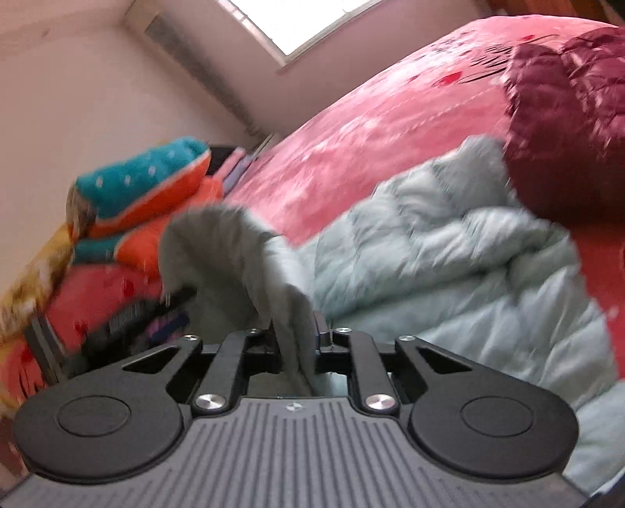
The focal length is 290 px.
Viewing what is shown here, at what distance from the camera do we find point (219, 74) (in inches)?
76.84

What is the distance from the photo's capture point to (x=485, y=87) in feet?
1.162

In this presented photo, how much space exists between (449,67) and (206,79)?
6.637 ft

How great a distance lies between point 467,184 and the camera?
0.210m

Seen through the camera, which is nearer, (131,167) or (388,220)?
(388,220)

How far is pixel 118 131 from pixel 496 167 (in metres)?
1.939

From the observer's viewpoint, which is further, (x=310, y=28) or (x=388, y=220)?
(x=310, y=28)

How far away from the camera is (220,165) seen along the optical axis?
1409mm

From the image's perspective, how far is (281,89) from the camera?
204.0 centimetres

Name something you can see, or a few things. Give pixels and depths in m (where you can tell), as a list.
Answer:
- maroon puffer jacket (566, 117)
- pale grey-green puffer jacket (461, 249): 0.180 m

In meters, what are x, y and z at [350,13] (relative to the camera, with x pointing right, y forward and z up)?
(0.300, 1.562, 1.805)

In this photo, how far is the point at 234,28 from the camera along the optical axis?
5.558 feet

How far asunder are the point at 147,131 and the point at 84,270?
1.263m

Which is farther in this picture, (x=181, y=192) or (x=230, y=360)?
(x=181, y=192)

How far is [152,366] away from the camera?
0.242 feet

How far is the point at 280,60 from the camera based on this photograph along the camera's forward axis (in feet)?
6.168

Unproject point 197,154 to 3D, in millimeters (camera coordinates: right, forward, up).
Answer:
(-460, 1063, 419)

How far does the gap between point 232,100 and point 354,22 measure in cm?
115.1
